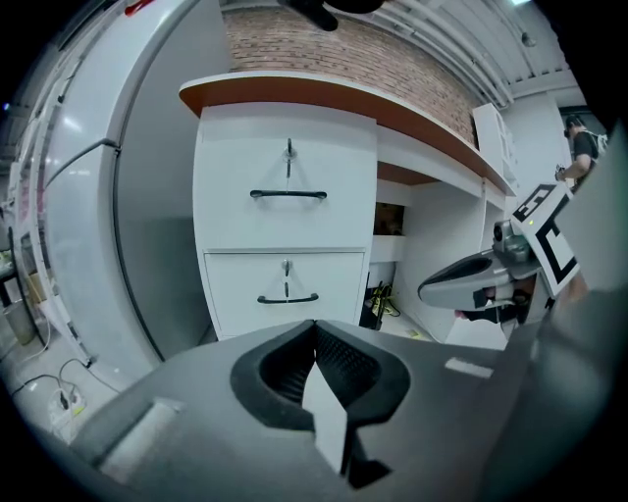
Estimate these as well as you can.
- Looking at this photo, is the small key at (x=289, y=149) or the bottom drawer at (x=286, y=285) farther from where the picture was taken?
- the bottom drawer
- Relative to the camera, is pixel (x=452, y=258) nearer than the dark handle at (x=287, y=195)?
- nope
- Looking at this photo, what's the depth of pixel (x=198, y=151)?
- 16.9 cm
- What is the depth value of pixel (x=363, y=276)?
- 29.4 cm
- Taking pixel (x=319, y=144) as the reference, how far behind it is pixel (x=380, y=184) in depth?
- 48.1 cm
